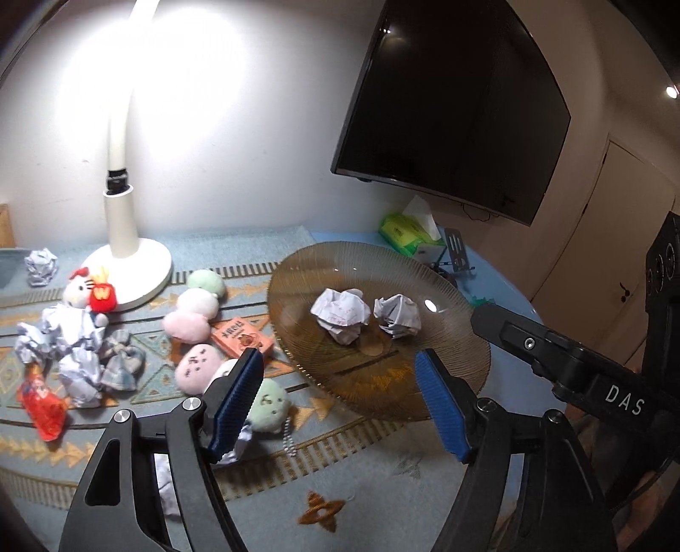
> What's the distance from my viewpoint to the white desk lamp at 128,263 (millimetres)?
277
> What distance separates the orange box at 243,337 from the camera (millimetres)?
253
> Depth of the green tissue pack at 406,232 from the viewer (millimetres)?
538
> how about the dark TV at 451,105, is it farther than 800mm from the camera
no
> How far back from the lens is the spot at pixel 503,353 (millimetres)?
383
> Is the spot at pixel 284,277 nearer than 100mm to the camera or not?
no
> Please give distance of the dark TV at 451,105 from the green tissue pack at 406,232. I need it in millimetres.
282
> Which is at a greater distance from the camera, the spot at pixel 488,415 or the spot at pixel 467,100?
spot at pixel 467,100
